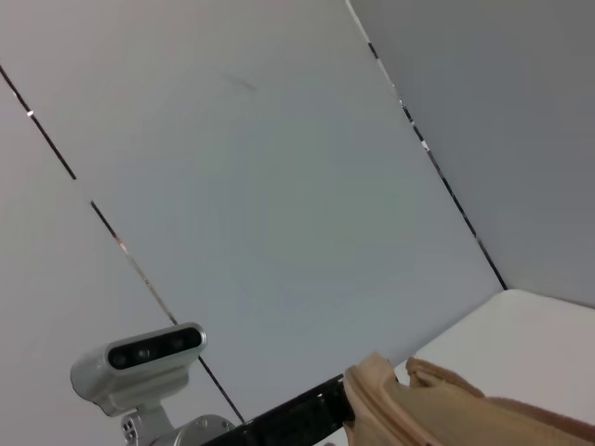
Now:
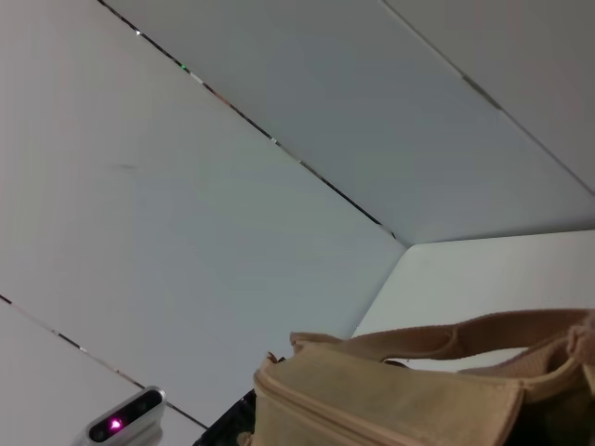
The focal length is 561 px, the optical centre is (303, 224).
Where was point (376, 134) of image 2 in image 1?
[546, 148]
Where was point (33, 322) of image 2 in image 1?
[88, 208]
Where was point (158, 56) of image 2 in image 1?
out of view
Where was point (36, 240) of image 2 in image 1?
[124, 124]
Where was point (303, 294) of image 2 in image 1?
[372, 292]
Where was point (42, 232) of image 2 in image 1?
[133, 118]
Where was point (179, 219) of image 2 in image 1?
[276, 161]
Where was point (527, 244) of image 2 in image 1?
out of view
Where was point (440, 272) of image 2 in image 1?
[543, 333]
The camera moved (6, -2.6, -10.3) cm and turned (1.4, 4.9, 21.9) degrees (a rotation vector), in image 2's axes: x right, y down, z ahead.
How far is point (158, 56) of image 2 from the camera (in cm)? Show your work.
Match in image 1: out of view, so can't triangulate
Depth by eye ≈ 82.6 cm
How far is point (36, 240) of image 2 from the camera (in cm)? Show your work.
Match in image 1: (124, 124)
Lens distortion: small
Corrected for the turn = (124, 124) rotated by (-1.4, -4.9, -21.9) degrees = (48, 220)
Shift in y = 220 - 240 = -20 px
Pixels from centre = 220 - 224 = -4 px
Depth = (focal length · move down - pixels from centre · move ahead) / shift = (561 · (-2.6) - (-4) · (-10.3)) / (-20) = (-1458.6 - 41.2) / (-20) = -1499.8 / (-20) = 75.0 cm
